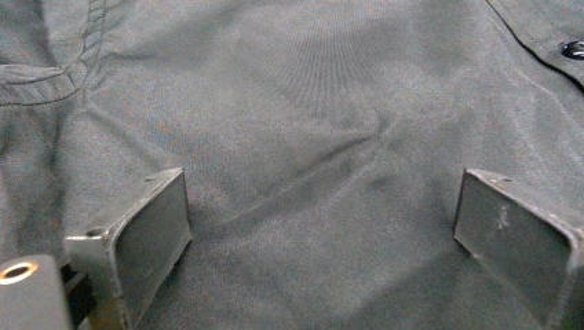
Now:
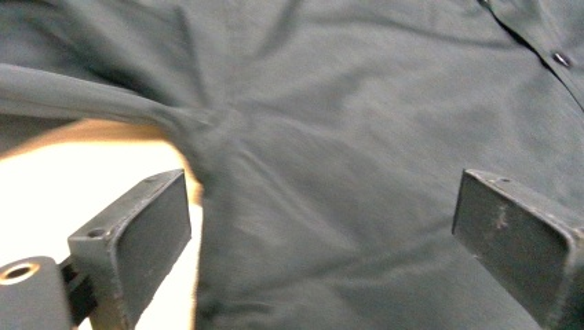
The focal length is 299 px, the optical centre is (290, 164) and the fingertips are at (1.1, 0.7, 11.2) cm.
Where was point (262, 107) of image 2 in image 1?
[116, 59]
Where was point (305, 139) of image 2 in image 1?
[166, 86]
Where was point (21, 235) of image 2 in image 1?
out of view
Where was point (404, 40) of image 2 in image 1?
out of view
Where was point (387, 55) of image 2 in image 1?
out of view
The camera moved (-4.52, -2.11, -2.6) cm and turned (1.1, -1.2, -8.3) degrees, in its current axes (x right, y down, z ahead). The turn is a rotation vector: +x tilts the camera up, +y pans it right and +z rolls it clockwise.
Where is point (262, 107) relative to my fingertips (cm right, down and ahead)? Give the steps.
Same point in image 1: (116, 59)
Lens distortion: small
Corrected for the turn = (116, 59) rotated by (-1.1, 1.2, 8.3) degrees = (142, 43)
Disparity in x = 142 - 262 = -120 px
Pixels from centre = 142 - 290 = -148 px
Depth = (focal length * move right - pixels from centre * move ahead) / disparity = (299 * (-4.52) - (-148) * (-2.6)) / (-120) = (-1351.48 - 384.8) / (-120) = -1736.28 / (-120) = 14.5 cm
Right of the camera = (x - centre x) * depth / focal length = (262 - 290) * 14.5 / 299 = -1.4 cm
Down from the camera = (y - centre y) * depth / focal length = (107 - 164) * 14.5 / 299 = -2.8 cm
Offset = (right, down, depth) - fingertips = (-1.4, -2.8, 14.5) - (1.1, 0.7, 11.2) = (-2.5, -3.5, 3.3) cm
Between the fingers? no
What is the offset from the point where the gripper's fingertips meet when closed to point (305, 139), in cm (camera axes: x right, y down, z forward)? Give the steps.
Same point in image 1: (166, 86)
Lens distortion: small
Corrected for the turn = (166, 86) rotated by (-1.1, 1.2, 8.3) degrees = (186, 76)
Disparity in x = 186 - 305 = -119 px
Pixels from centre = 186 - 290 = -104 px
Depth = (focal length * move right - pixels from centre * move ahead) / disparity = (299 * (-4.52) - (-104) * (-2.6)) / (-119) = (-1351.48 - 270.4) / (-119) = -1621.88 / (-119) = 13.6 cm
Right of the camera = (x - centre x) * depth / focal length = (305 - 290) * 13.6 / 299 = 0.7 cm
Down from the camera = (y - centre y) * depth / focal length = (139 - 164) * 13.6 / 299 = -1.1 cm
Offset = (right, down, depth) - fingertips = (0.7, -1.1, 13.6) - (1.1, 0.7, 11.2) = (-0.4, -1.8, 2.4) cm
Between the fingers? no
